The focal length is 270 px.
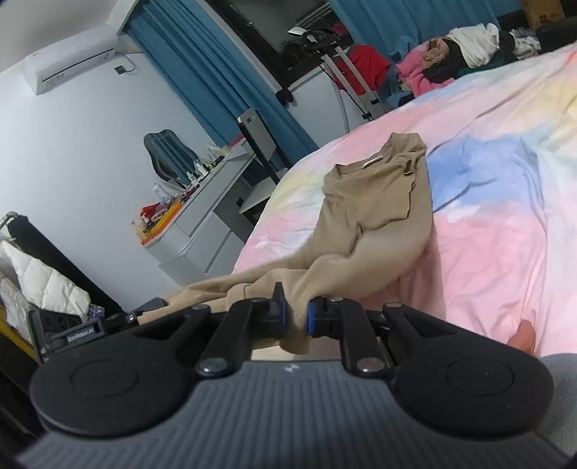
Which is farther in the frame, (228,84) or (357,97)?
(228,84)

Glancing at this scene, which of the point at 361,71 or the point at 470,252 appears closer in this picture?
the point at 470,252

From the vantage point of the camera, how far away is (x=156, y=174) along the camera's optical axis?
177.4cm

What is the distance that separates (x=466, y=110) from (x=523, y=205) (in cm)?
38.6

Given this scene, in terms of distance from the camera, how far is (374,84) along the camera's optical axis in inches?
53.66

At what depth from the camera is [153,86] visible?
74.71 inches

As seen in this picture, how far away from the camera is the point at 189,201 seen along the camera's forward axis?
1.518 meters

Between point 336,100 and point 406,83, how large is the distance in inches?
24.95

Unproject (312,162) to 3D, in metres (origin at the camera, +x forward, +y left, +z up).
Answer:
(0.929, -0.068, 0.226)

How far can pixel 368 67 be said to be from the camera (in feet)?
4.238

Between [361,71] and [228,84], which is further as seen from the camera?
[228,84]

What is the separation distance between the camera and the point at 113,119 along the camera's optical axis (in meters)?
1.558

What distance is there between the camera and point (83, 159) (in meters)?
1.331

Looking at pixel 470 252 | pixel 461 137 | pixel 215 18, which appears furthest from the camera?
pixel 215 18

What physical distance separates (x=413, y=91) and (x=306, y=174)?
959 mm

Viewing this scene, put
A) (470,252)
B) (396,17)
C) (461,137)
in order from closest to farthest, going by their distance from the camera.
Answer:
(470,252) → (461,137) → (396,17)

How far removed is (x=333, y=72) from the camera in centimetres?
122.1

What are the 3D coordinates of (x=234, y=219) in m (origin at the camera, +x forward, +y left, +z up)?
(2.194, 0.487, 0.064)

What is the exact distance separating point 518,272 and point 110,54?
2.767 meters

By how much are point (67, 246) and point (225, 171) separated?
117.3 cm

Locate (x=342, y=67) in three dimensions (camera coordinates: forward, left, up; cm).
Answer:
(135.2, -29.2, 93.3)

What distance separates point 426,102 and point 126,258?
1.749 m

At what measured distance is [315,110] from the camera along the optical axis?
196.4 centimetres
